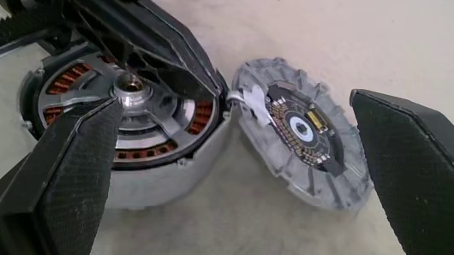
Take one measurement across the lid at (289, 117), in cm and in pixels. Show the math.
Actual size ≈ 9.1 cm
Opposite edges: (250, 61), (354, 208)
Size in the image = √((354 - 250)² + (208 - 61)²) = 180 px
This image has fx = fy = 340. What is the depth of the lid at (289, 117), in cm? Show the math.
Distance from the camera = focal length × actual size / size in the image = 340 × 9.1 / 180 = 17.2 cm
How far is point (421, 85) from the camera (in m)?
0.23
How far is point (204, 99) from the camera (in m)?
0.14
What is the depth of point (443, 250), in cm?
6.3
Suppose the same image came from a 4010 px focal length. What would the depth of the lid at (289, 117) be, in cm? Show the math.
Distance from the camera = focal length × actual size / size in the image = 4010 × 9.1 / 180 = 202.7 cm
